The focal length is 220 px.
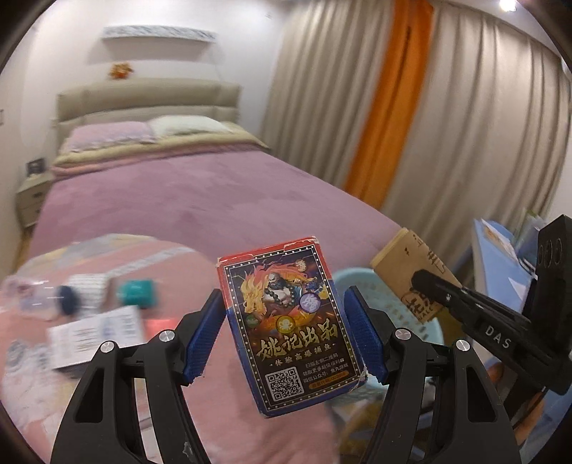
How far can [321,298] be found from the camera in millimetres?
104

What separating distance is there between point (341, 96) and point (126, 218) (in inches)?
73.77

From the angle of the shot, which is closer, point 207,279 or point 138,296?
point 138,296

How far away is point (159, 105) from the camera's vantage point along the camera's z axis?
1419 millimetres

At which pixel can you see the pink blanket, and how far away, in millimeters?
(232, 375), 194 millimeters

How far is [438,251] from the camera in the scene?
1.425 m

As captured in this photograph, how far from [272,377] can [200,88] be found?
7.406 feet

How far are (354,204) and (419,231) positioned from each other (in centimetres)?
72.5

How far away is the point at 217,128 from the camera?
1.540 metres

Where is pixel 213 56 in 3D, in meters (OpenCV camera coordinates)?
(-0.740, -1.840, 1.579)

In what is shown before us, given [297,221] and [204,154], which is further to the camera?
[204,154]

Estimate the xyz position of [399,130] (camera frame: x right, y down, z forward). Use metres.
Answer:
(0.880, -0.842, 1.416)

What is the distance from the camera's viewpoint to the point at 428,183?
4.495 feet

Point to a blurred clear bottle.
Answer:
[43, 296]

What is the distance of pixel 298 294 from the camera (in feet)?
0.339

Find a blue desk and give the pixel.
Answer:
(492, 267)

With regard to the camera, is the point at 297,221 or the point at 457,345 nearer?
the point at 457,345

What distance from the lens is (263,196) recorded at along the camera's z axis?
3.316 feet

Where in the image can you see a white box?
(97, 328)

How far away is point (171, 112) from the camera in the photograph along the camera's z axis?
59.33 inches

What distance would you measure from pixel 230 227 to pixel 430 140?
4.973ft
